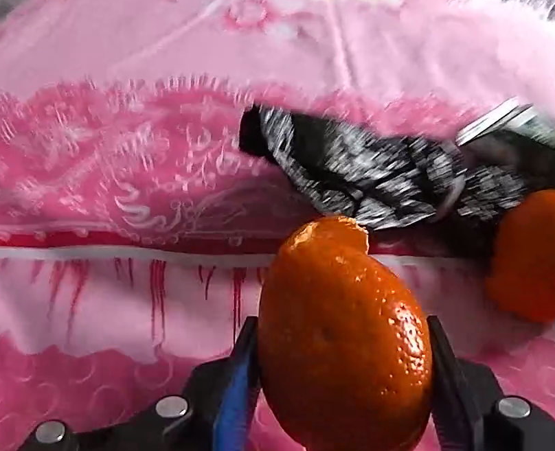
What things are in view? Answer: There are two orange, rounded objects, a crumpled black and silver wrapper, a patterned pink cloth and the gripper's black fingers.
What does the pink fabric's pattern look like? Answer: It has lacy, swirling floral designs in darker pink and white.
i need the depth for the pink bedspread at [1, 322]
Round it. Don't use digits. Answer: Fifteen centimetres.
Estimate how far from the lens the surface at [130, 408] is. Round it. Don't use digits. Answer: Thirteen centimetres.
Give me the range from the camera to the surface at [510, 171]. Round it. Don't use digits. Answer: Nineteen centimetres.
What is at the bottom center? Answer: It is a shiny orange fruit, like a mandarin, between the gripper's fingers.
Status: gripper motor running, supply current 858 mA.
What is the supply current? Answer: 858 mA
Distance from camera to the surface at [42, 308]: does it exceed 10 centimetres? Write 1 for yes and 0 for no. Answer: 1
